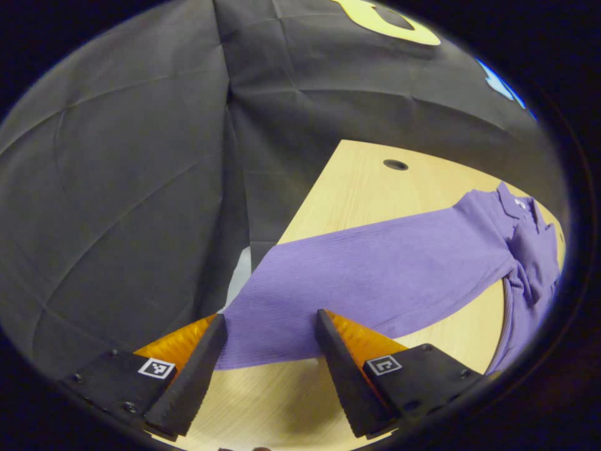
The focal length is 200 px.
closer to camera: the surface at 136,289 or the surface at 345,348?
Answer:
The surface at 345,348
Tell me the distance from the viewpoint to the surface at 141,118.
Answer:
34.9 centimetres
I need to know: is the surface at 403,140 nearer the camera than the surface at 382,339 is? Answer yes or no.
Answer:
No
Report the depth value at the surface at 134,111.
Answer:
32.1 centimetres
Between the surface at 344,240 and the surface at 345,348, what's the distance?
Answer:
15.5 centimetres
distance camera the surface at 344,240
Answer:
23.2 centimetres
